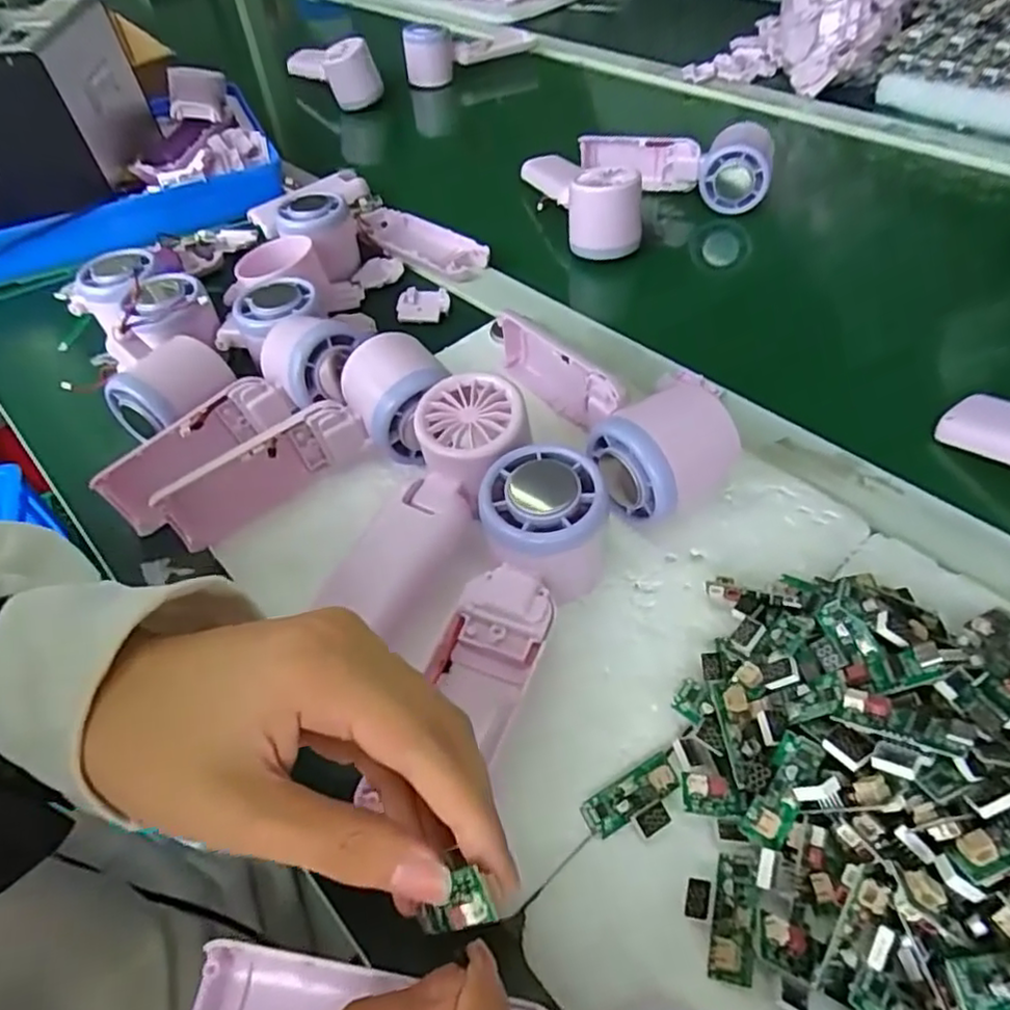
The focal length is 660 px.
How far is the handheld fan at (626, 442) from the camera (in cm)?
36.2
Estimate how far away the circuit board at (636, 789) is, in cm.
25.3
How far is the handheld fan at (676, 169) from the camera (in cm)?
57.6
